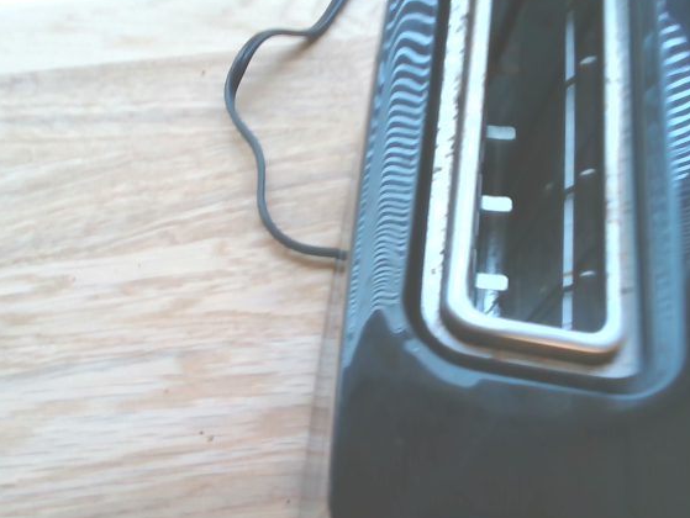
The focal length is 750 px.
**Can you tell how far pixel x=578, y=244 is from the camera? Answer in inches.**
Looks like 6.9 in.

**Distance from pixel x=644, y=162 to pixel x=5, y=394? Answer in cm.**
Just about 23.0 cm.

